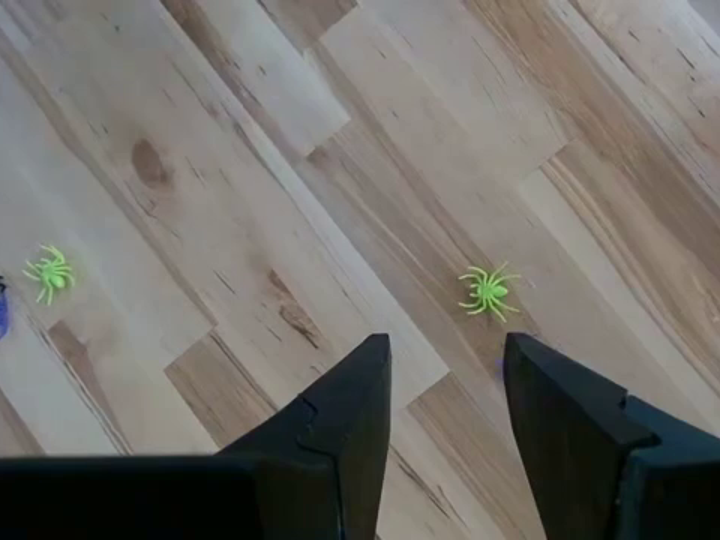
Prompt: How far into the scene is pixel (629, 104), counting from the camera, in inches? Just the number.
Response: 9.8

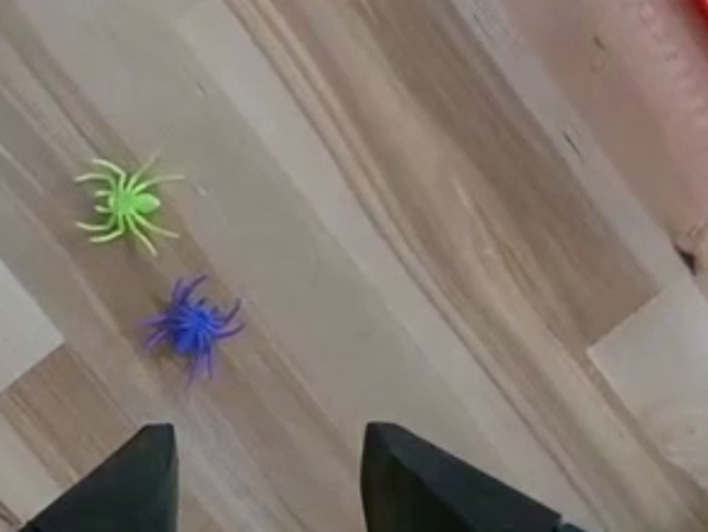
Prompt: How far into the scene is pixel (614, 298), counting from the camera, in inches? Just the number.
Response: 11.3

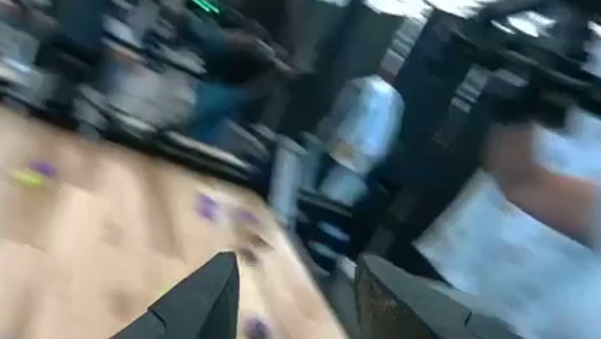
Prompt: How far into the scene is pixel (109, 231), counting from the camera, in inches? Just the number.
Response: 18.5

